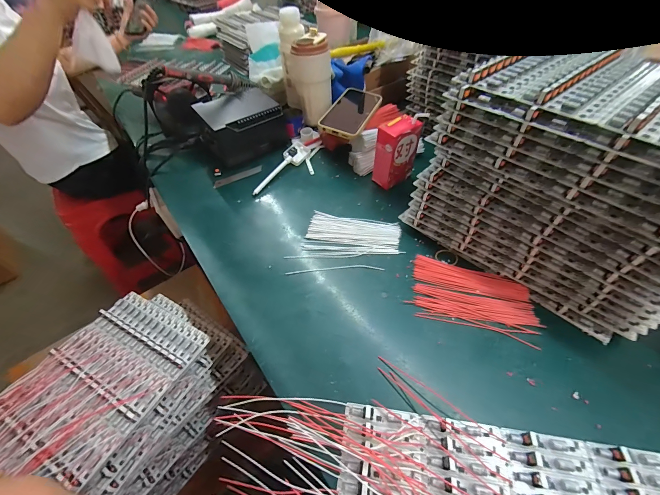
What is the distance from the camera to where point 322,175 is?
0.543 m

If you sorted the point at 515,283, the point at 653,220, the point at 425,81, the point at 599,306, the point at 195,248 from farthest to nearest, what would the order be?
the point at 425,81 > the point at 195,248 > the point at 515,283 > the point at 599,306 > the point at 653,220

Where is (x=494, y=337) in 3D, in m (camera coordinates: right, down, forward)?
(0.196, 0.107, 0.342)

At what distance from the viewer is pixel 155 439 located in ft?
1.294

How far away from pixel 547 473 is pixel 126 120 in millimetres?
994

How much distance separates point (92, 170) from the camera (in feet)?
2.801

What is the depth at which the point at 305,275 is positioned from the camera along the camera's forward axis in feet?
1.339

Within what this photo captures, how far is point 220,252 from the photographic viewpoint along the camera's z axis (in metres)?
0.436

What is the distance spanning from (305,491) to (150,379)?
274 millimetres

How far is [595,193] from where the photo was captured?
11.03 inches

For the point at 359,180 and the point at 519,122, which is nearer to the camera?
the point at 519,122

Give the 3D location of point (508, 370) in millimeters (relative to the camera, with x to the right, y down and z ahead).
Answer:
(199, 137, 319)

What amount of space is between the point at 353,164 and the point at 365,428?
42.6 centimetres

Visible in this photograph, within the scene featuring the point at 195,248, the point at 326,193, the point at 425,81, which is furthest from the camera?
the point at 425,81

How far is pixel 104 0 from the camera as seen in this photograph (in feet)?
1.565

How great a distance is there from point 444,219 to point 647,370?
27.2 centimetres

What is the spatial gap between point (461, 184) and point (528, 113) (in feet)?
0.394

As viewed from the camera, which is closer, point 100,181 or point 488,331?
point 488,331

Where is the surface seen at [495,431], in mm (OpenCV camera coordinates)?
(161, 179, 280)

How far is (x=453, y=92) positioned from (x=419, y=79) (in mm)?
297

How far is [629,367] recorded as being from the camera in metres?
0.316

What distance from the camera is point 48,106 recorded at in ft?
2.098
